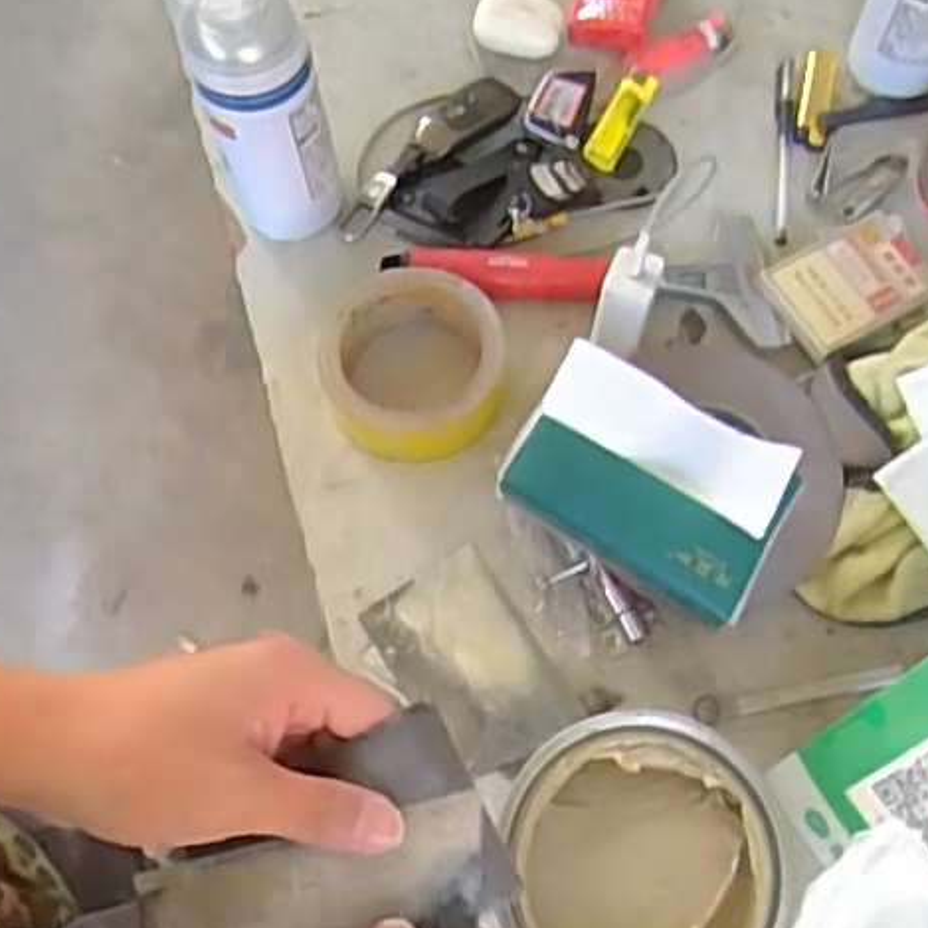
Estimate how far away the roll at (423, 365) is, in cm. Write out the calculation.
Opposite edges: (408, 267), (408, 463)
Physical size ≈ 11.3 cm
Apparent size = 463 - 267 = 196 px
Focal length ≈ 1130 px
Depth = focal length × physical size / apparent size = 1130 × 11.3 / 196 = 65.1 cm
